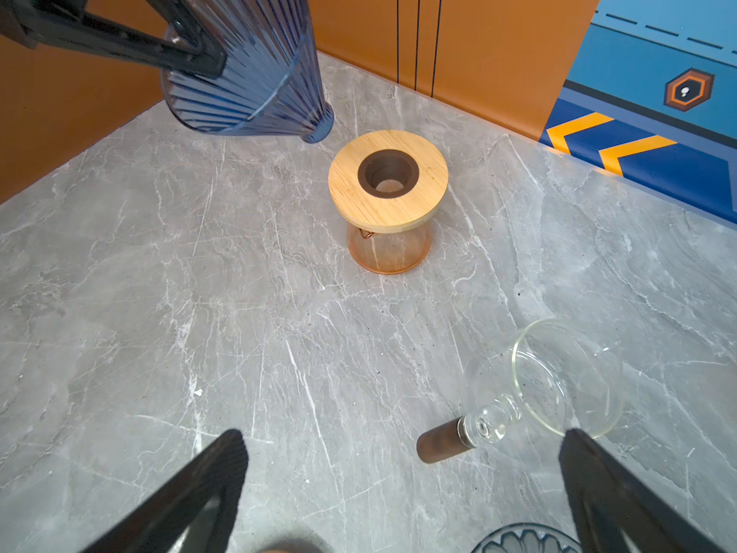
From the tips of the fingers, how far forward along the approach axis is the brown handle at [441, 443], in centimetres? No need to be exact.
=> 9
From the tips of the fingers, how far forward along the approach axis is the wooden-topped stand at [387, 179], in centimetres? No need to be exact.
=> 27
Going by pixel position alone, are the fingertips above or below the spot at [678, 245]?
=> Below
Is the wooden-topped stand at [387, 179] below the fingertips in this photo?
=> No
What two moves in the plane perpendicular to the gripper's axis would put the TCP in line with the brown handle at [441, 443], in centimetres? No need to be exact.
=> 3 to the right; 12 down
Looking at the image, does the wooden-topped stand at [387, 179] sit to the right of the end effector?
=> No
